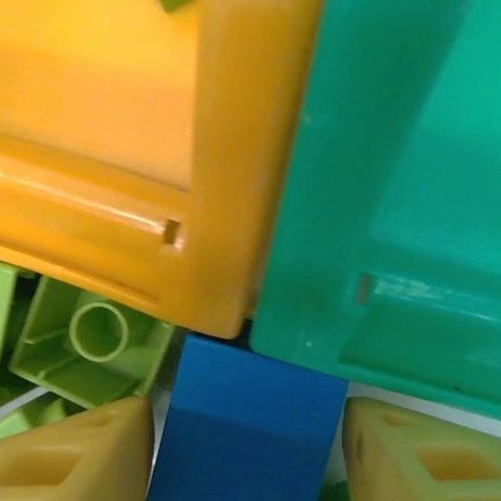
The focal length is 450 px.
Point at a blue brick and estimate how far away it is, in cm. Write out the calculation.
Position in the image: (246, 422)
Edges: (163, 425), (326, 466)
Size in pixels = sqrt((326 - 163)^2 + (466 - 425)^2) = 168 px
Real size ≈ 3.2 cm
Distance from the camera = focal length * real size / size in pixels = 450 * 3.2 / 168 = 8.6 cm
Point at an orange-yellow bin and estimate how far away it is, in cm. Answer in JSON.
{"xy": [53, 99], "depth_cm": 11.6}
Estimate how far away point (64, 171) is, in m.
0.074
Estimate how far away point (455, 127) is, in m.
0.104
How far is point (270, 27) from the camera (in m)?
0.038
